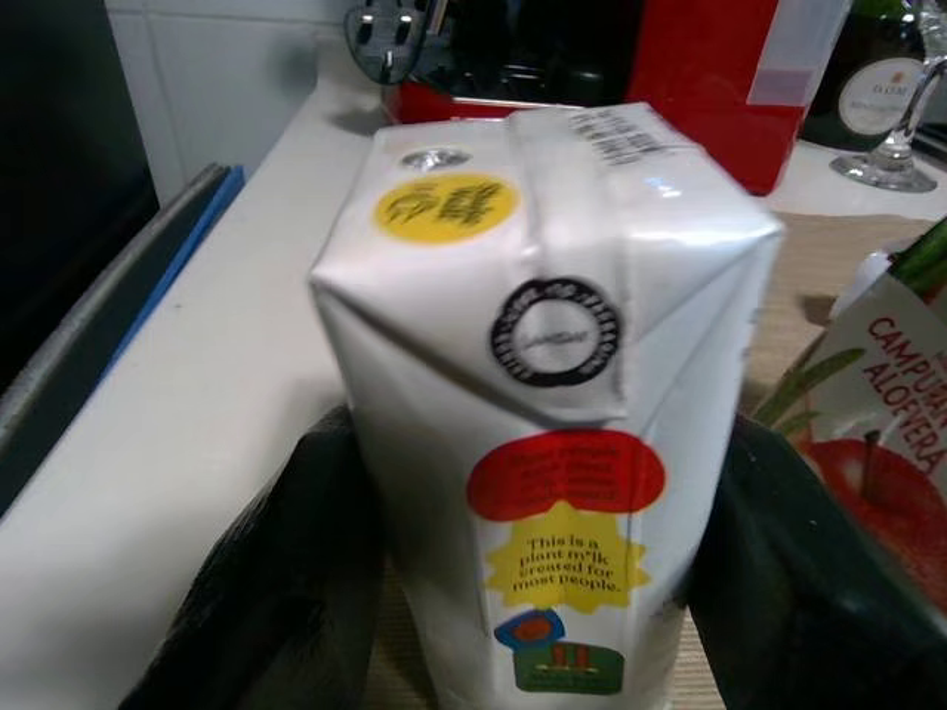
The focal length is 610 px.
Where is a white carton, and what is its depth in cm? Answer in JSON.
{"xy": [540, 280], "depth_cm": 5.7}
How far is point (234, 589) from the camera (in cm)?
6.0
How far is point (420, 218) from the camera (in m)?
0.064
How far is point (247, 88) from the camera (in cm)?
51.1
